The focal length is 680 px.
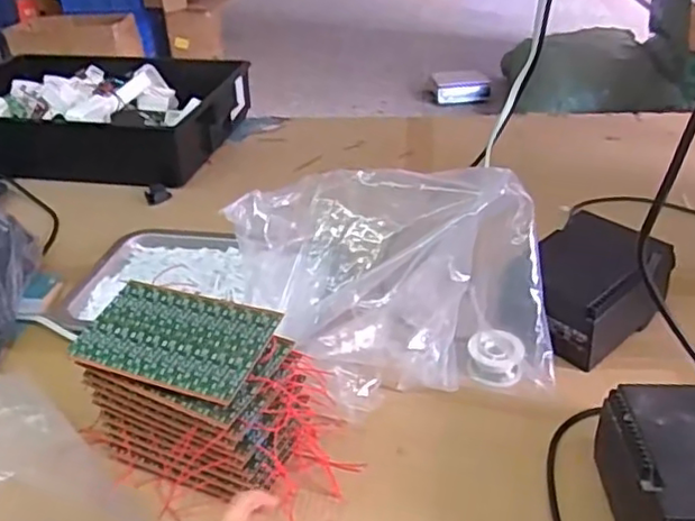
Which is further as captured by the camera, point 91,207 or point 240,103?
point 240,103

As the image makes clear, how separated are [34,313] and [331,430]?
1.282ft

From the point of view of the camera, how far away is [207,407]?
1.697 feet

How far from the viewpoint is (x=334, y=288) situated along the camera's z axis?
654 mm

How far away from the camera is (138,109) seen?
116.9 centimetres

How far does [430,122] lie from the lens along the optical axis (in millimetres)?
1228

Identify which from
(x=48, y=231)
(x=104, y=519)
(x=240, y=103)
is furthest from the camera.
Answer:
(x=240, y=103)

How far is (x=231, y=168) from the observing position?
110.5 centimetres

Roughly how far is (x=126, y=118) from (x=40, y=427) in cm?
61.2

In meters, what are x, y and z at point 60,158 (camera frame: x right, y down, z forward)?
(-0.455, -0.161, 1.083)

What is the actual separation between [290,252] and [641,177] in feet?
1.99

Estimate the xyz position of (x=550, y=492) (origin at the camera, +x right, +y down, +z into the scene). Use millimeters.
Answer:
(165, 189, 557)

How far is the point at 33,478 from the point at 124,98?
0.72 m

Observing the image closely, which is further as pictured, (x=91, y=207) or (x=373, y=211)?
(x=91, y=207)

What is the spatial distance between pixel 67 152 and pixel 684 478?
0.96 meters

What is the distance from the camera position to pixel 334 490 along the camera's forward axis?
0.56 meters

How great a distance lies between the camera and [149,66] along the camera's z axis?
1.24 m

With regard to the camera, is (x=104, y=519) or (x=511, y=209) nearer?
(x=104, y=519)

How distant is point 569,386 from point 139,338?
397 millimetres

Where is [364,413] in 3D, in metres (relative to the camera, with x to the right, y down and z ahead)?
(0.016, 0.141, 0.631)

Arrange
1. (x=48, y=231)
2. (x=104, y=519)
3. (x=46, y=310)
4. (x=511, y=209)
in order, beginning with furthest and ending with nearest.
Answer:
(x=48, y=231)
(x=46, y=310)
(x=511, y=209)
(x=104, y=519)

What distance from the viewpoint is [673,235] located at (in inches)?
34.83

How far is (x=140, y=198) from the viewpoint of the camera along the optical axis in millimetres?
1017
